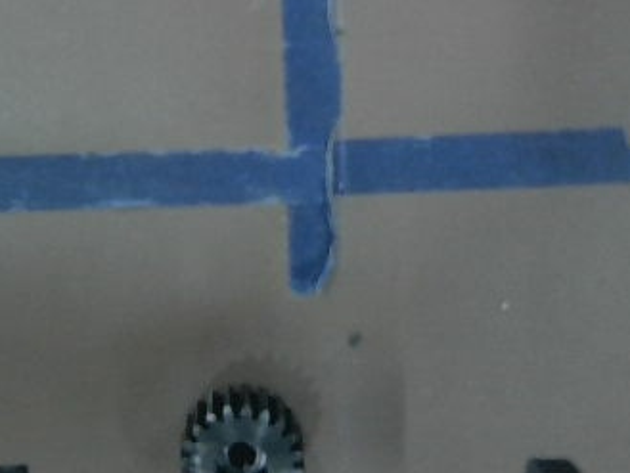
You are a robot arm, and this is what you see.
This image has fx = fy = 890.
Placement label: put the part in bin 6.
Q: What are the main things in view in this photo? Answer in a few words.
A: A gear and blue tape strips
Q: For this image, determine the depth of point column 184, row 79. (Unit: mm) No need to be exact. Digits only.
A: 152
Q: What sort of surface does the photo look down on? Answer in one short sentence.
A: It is a plain, flat, brownish-grey surface.
Q: distance camera the small dark toothed bearing gear near column 240, row 456
(Unit: mm) No need to be exact. Digits only.
A: 162
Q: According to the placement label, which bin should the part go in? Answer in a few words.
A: Bin 6
Q: How far does point column 223, row 278 lie from the point of view of this shot, in mm? No need to be exact. Digits only.
A: 161
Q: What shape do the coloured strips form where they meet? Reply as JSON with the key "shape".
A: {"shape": "cross"}
Q: how far is it the small dark toothed bearing gear near column 240, row 456 to point column 184, row 79
(Unit: mm) No need to be exact. Digits only.
A: 68
